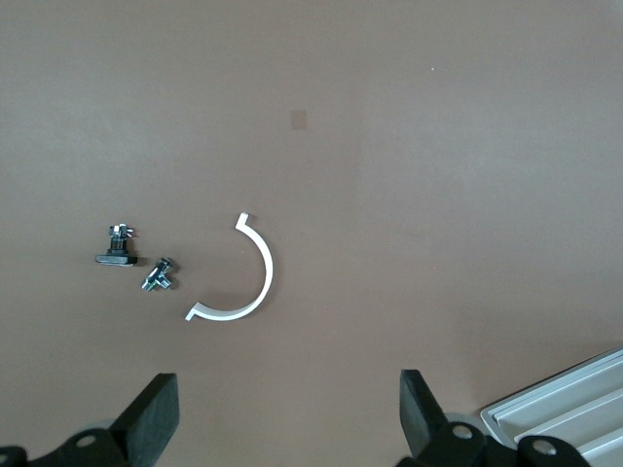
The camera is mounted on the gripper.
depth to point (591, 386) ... 59.0 cm.
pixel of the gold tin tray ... No gold tin tray in this image.
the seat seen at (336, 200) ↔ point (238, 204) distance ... Not visible.
